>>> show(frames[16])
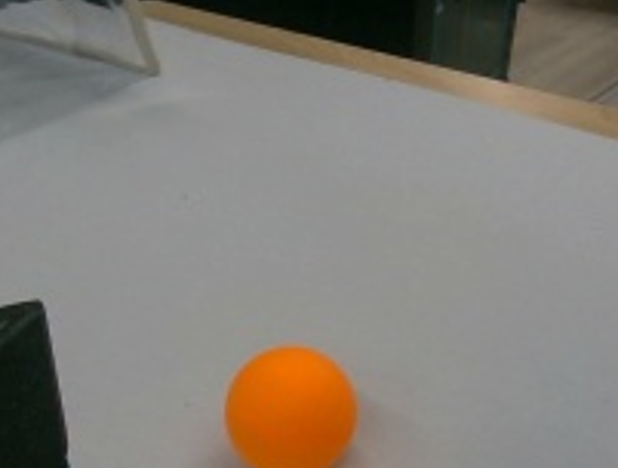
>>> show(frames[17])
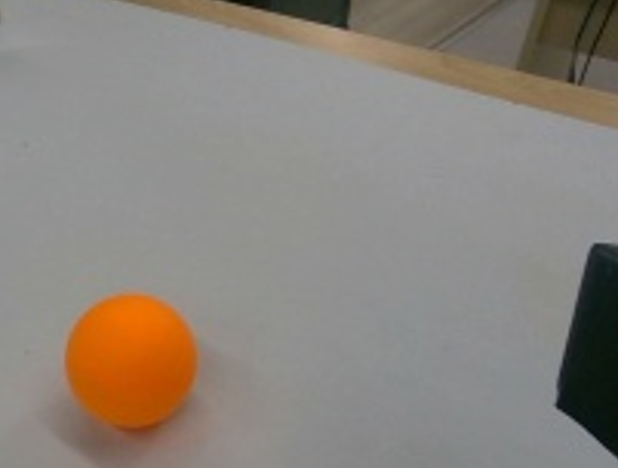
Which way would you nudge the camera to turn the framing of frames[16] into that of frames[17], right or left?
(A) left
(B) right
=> (B) right
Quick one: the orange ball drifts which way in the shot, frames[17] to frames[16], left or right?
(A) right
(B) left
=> (A) right
